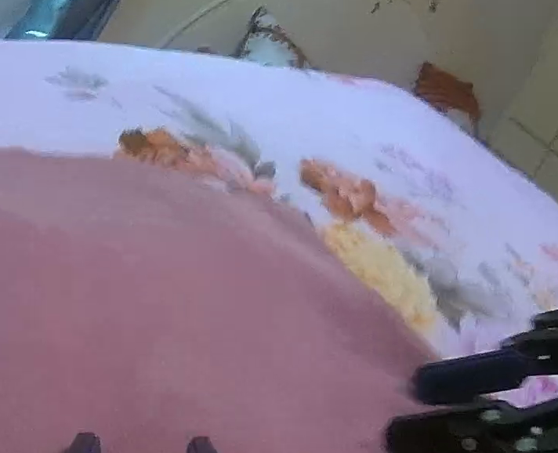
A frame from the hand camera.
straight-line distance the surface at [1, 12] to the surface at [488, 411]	137.4 cm
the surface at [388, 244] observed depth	45.2 cm
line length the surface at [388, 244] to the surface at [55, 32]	106.2 cm
